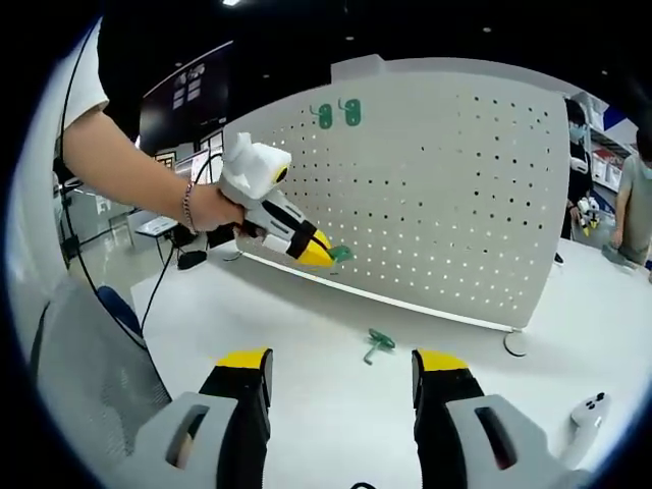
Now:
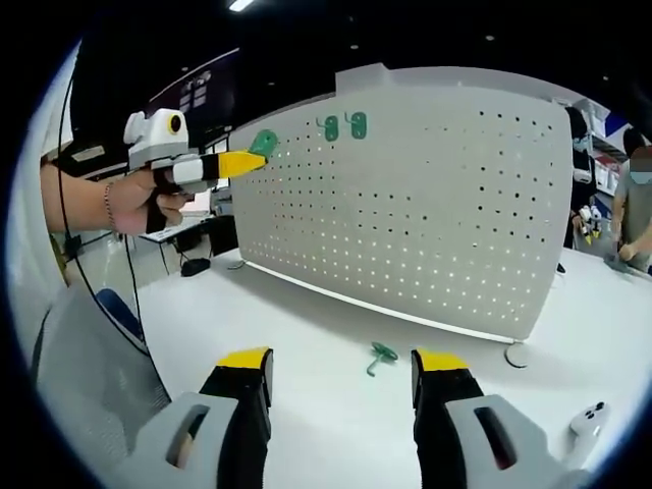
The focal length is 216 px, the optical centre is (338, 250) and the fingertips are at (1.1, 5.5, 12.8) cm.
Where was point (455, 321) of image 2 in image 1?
[453, 309]
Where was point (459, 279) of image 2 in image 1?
[457, 266]
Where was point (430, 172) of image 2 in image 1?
[425, 159]
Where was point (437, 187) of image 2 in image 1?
[432, 173]
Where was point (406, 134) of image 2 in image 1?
[401, 121]
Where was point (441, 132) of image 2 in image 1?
[436, 119]
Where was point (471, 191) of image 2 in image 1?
[467, 176]
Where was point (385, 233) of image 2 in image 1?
[381, 220]
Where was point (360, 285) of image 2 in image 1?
[356, 273]
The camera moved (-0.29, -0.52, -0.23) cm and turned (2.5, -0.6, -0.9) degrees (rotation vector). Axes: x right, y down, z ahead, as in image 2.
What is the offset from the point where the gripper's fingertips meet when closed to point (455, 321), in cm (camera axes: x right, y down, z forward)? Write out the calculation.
Match in image 1: (453, 309)
Lens distortion: too large to triangulate
Depth: about 30.2 cm
Right of the camera: about 19.2 cm
Down from the camera: about 11.6 cm
From the fingertips = (right, down, depth) - fingertips = (19.2, 11.6, 30.2) - (1.1, 5.5, 12.8) = (18.1, 6.1, 17.4) cm
Between the fingers? no
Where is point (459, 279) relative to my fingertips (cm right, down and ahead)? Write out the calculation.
Match in image 1: (457, 266)
Lens distortion: too large to triangulate
Depth: about 28.1 cm
Right of the camera: about 18.0 cm
Down from the camera: about 4.3 cm
From the fingertips = (right, down, depth) - fingertips = (18.0, 4.3, 28.1) - (1.1, 5.5, 12.8) = (16.9, -1.2, 15.3) cm
Between the fingers? no
